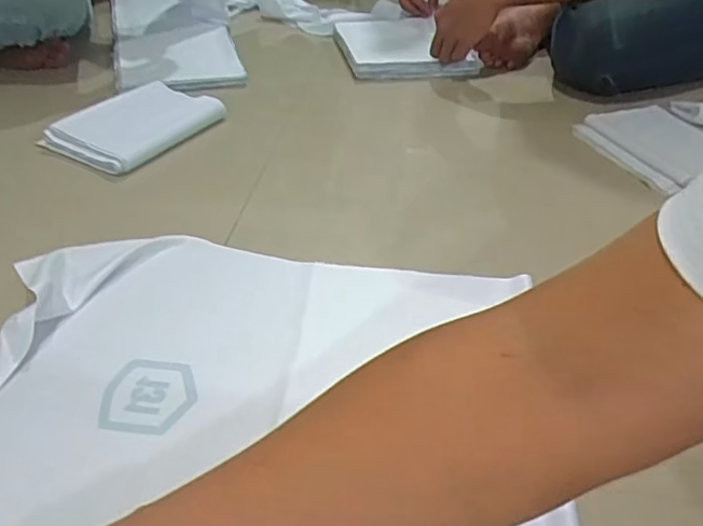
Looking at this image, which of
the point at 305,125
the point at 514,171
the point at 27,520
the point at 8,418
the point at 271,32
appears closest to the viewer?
the point at 27,520

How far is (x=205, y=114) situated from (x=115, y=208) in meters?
0.185

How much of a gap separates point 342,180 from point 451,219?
17.0cm

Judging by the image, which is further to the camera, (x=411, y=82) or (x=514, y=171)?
(x=411, y=82)

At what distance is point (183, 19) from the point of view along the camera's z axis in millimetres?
1086

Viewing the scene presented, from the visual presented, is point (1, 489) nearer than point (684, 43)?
Yes

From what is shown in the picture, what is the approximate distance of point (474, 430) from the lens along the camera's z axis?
25.8 centimetres

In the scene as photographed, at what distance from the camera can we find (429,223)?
0.900 metres

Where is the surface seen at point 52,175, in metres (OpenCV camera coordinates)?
(-0.382, -0.112, 0.793)

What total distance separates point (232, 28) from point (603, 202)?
29.07 inches

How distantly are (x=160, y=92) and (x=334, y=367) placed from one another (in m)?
0.535

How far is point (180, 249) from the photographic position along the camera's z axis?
653 millimetres

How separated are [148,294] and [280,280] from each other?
130 millimetres

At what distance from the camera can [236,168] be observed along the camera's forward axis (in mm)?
875

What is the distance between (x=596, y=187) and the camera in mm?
839

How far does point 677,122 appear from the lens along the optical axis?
94.8cm

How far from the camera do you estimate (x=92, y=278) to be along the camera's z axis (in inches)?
24.19

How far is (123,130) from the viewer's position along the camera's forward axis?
32.41 inches

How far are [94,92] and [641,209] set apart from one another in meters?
0.785

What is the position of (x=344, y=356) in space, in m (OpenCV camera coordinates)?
(-0.006, 0.085, 0.568)

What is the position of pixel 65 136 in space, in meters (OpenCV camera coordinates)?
(-0.364, -0.161, 0.789)

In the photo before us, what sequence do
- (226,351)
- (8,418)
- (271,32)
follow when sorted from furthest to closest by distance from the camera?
(271,32)
(226,351)
(8,418)

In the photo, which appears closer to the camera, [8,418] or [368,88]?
[8,418]
